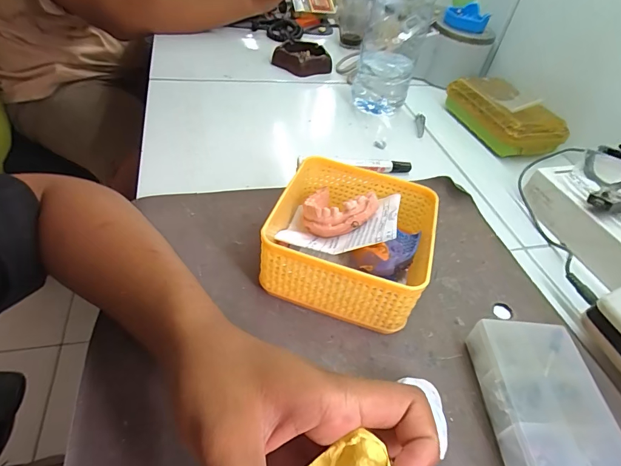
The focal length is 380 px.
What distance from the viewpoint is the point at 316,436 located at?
0.557 feet

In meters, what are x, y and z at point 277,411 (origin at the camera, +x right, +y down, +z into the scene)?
(-0.014, 0.078, 0.166)

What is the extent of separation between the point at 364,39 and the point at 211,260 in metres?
0.617

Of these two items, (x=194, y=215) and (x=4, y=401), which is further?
(x=4, y=401)

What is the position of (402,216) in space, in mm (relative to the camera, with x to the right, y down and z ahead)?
(94, -17, 387)

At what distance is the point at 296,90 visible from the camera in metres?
0.641

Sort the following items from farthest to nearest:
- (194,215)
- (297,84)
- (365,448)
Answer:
(297,84) → (194,215) → (365,448)

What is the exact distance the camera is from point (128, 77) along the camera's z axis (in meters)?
0.901

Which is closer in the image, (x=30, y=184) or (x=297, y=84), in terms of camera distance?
(x=30, y=184)

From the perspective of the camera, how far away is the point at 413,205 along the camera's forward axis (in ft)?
1.222

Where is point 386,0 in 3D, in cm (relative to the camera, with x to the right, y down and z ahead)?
(13.9, -42.6, 70.0)

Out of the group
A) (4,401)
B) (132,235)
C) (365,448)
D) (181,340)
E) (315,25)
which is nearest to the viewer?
(365,448)

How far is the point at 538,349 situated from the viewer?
0.927 ft

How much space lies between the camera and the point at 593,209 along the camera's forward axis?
399 mm

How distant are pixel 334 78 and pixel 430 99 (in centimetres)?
18.9

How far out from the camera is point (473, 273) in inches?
14.80

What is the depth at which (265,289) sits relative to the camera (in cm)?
32.1

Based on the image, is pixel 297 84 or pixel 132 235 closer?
pixel 132 235

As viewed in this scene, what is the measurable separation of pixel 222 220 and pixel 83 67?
0.722 metres

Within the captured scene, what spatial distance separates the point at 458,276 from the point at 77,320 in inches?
42.91

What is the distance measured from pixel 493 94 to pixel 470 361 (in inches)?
16.25

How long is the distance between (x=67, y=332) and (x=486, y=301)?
44.07 inches

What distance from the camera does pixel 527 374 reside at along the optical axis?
270 millimetres
